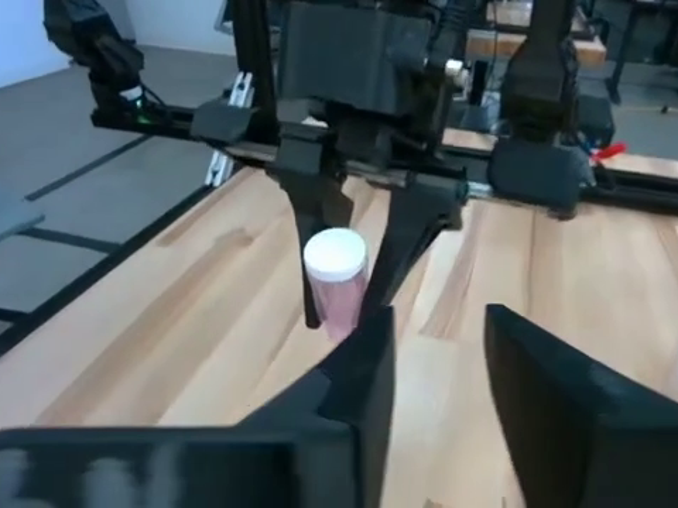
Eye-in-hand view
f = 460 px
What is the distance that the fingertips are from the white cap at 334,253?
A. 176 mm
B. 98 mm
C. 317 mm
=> B. 98 mm
